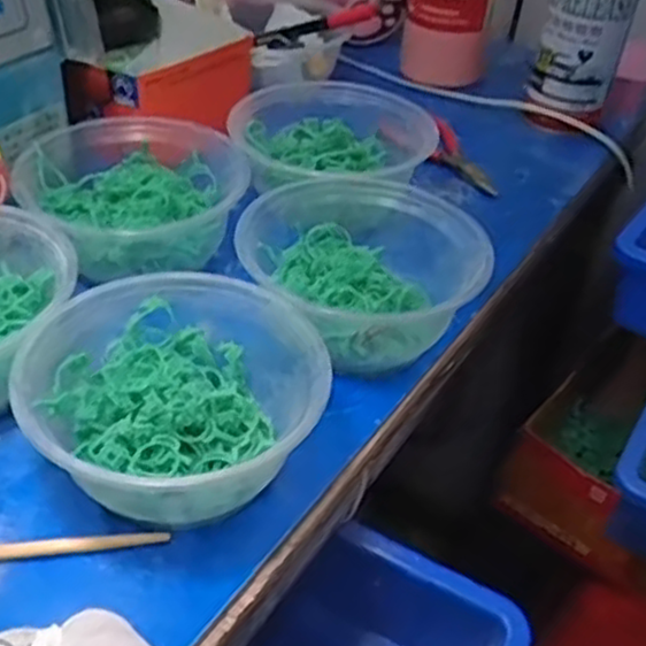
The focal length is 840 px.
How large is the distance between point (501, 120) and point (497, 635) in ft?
1.398

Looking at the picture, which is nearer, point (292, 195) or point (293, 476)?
point (293, 476)

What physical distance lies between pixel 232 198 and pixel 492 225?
215 mm

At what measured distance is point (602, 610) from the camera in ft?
2.301

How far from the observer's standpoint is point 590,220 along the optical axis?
803 mm

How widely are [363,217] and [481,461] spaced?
2.339 feet

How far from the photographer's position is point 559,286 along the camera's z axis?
916 millimetres

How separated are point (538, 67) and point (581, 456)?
1.104ft

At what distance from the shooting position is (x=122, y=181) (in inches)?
19.92

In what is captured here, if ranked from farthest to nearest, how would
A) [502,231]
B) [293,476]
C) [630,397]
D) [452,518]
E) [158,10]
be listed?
[452,518], [630,397], [158,10], [502,231], [293,476]

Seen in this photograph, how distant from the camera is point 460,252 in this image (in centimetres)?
48.2

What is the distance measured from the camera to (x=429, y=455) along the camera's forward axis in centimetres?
118.5

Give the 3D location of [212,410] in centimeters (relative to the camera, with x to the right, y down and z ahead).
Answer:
(-5.0, 4.0, 37.7)

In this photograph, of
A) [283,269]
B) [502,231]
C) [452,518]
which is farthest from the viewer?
[452,518]

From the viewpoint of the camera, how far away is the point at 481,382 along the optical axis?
108.5 centimetres

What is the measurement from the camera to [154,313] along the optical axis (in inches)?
16.27

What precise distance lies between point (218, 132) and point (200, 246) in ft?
0.288

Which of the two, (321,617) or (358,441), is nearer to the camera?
(358,441)

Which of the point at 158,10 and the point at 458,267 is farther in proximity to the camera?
the point at 158,10

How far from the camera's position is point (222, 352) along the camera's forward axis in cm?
42.2

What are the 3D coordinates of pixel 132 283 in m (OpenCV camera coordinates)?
(-0.094, -0.019, 0.413)

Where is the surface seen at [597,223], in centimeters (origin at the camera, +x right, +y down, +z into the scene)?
(25.8, -9.3, 80.4)

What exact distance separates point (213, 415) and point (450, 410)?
0.794 meters
